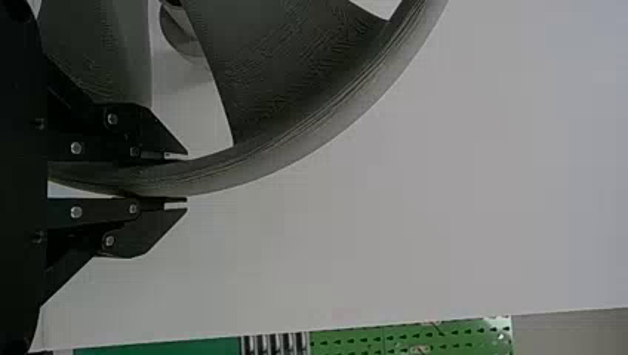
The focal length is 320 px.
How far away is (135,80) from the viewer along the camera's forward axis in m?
0.16

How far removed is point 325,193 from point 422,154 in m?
0.11

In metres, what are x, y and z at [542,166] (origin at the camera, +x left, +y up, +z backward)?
(-0.240, 0.015, -0.335)

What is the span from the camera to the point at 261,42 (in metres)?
0.13

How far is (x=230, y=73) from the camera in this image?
134mm

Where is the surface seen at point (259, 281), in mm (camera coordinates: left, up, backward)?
(57, -103, -325)

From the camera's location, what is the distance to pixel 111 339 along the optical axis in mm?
320

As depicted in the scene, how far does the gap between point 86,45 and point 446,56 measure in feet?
1.04

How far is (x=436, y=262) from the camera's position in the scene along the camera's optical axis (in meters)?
0.33

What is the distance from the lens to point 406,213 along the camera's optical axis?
0.33m

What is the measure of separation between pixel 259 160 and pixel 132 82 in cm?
9.2

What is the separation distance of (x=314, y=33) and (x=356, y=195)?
218 mm

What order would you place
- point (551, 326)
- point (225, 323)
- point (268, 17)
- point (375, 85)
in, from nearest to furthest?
point (375, 85) < point (268, 17) < point (225, 323) < point (551, 326)

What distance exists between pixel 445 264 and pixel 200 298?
0.829 ft

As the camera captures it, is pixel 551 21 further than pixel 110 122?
Yes

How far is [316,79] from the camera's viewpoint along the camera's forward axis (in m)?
0.13

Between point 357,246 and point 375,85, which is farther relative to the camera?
point 357,246

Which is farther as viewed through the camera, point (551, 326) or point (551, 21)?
point (551, 326)

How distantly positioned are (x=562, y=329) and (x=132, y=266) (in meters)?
1.61

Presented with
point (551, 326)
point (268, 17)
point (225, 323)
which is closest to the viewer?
point (268, 17)

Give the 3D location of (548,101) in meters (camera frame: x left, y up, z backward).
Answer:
(-0.248, 0.085, -0.337)

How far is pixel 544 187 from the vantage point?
13.15 inches

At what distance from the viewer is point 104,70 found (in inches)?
5.94
